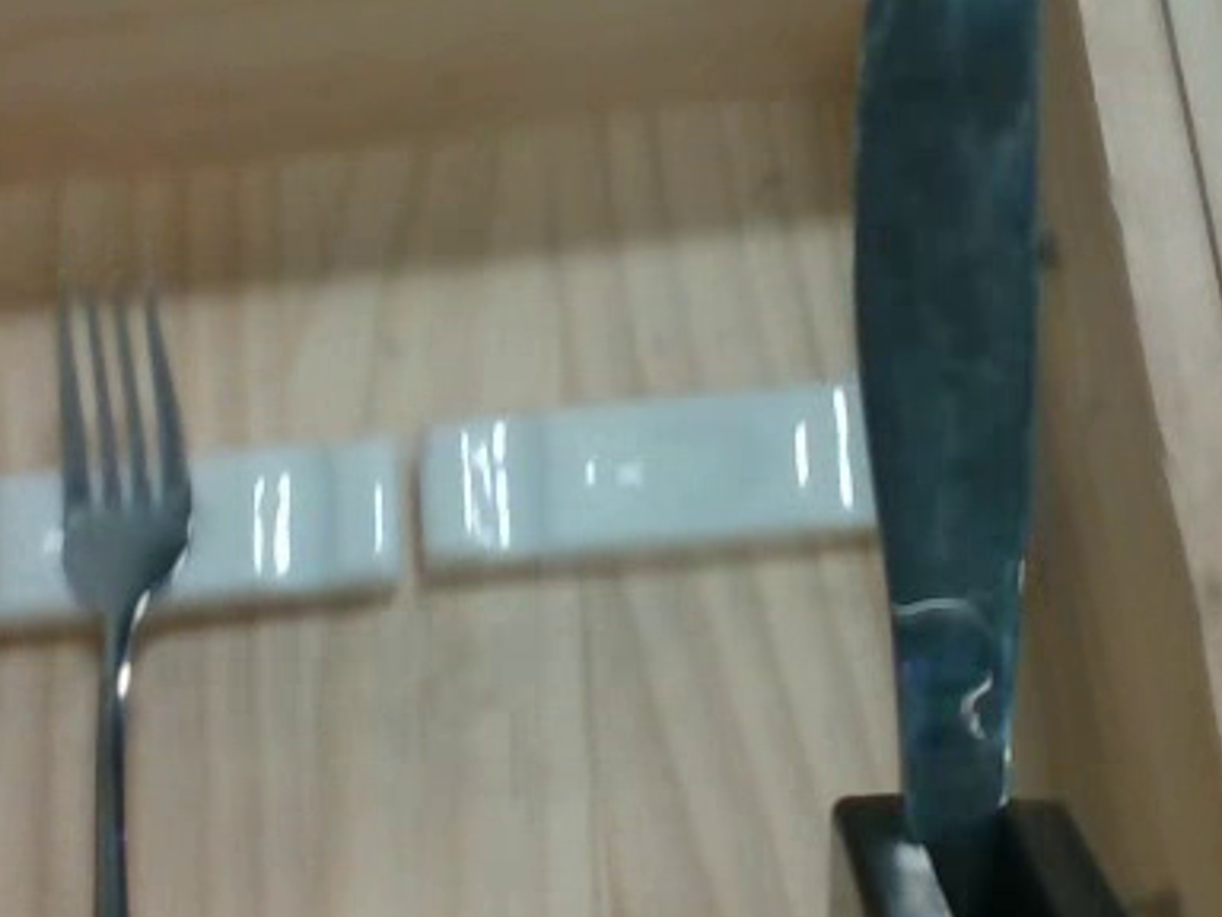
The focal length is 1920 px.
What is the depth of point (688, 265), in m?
0.438
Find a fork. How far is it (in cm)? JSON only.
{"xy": [132, 495], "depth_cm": 41.6}
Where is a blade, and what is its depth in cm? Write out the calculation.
Location: (949, 36)
Endpoints: (856, 317), (1031, 318)
Apparent size = √((1031 - 856)² + (318 - 317)²) = 175 px
Physical size ≈ 1.5 cm
Distance = focal length × physical size / apparent size = 1920 × 1.5 / 175 = 16.5 cm
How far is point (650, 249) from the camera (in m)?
0.440
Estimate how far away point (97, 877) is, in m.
0.399
